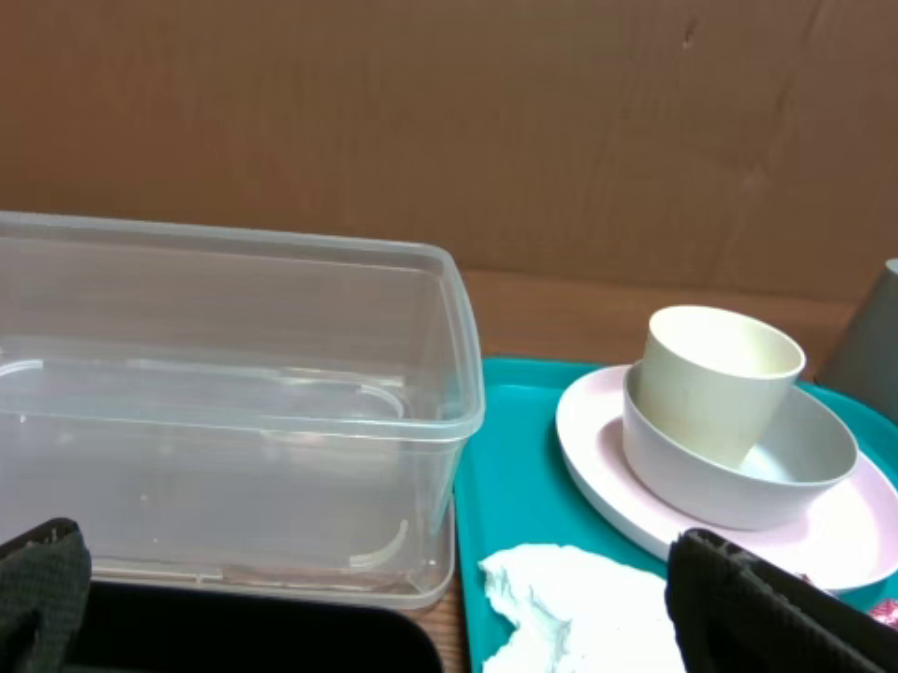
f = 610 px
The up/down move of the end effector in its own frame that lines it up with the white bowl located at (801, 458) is 0.14 m down.
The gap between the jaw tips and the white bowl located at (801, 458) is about 0.34 m.
